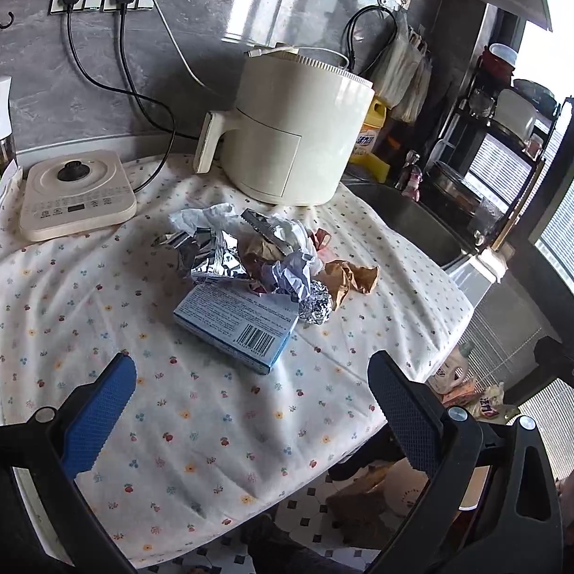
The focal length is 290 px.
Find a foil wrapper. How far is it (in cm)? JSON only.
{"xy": [316, 308], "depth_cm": 29.2}
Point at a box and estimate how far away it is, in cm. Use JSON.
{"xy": [251, 328], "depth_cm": 26.0}
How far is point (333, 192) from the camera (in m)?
0.510
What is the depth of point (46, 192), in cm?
33.5
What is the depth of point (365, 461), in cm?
101.3
